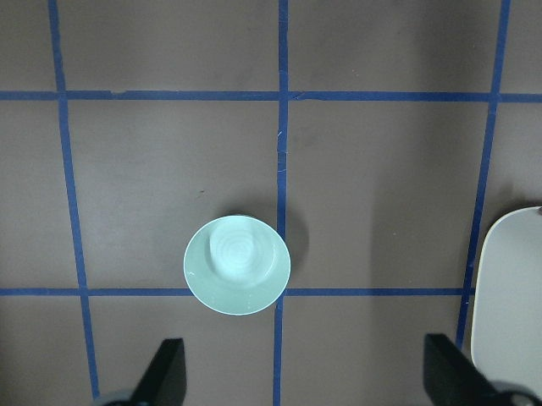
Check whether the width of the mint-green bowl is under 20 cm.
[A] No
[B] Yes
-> B
